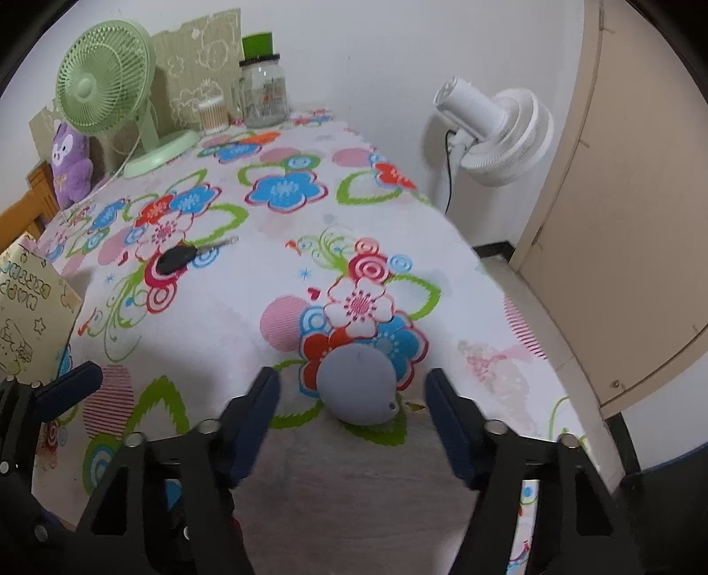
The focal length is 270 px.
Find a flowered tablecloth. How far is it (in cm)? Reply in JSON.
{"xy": [282, 274], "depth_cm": 17.8}
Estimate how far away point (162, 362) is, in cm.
13.7
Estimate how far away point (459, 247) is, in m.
0.195
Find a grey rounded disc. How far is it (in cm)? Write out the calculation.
Location: (357, 385)
Opposite edges: (317, 387), (396, 382)
Span in pixels = sqrt((396 - 317)^2 + (387 - 382)^2) = 79 px
Actual span ≈ 3.8 cm
Depth = focal length * actual span / span in pixels = 270 * 3.8 / 79 = 13.0 cm
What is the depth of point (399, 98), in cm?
53.1
